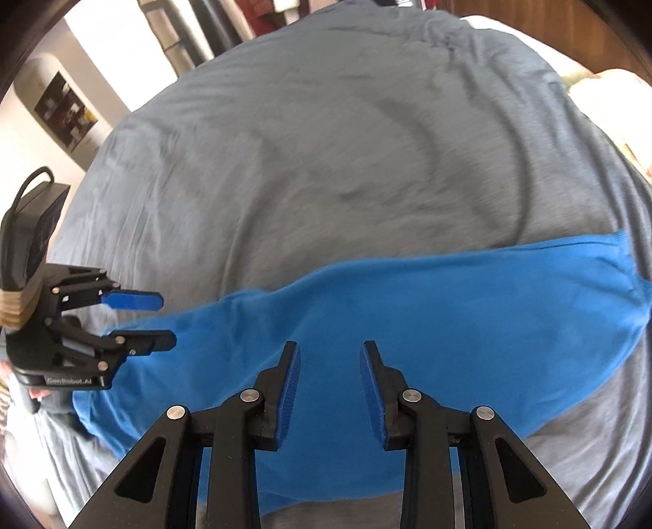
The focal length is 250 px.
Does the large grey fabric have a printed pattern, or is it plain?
It is plain, with wrinkles and creases across its surface.
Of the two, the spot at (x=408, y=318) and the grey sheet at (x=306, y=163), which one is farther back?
The grey sheet
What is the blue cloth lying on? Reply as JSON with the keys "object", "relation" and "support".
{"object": "blue cloth", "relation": "on", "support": "grey bedding"}
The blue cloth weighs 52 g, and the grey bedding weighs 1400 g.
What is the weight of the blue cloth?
52 g
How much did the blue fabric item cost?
The photo doesn't show a price, so I can't tell what it cost.
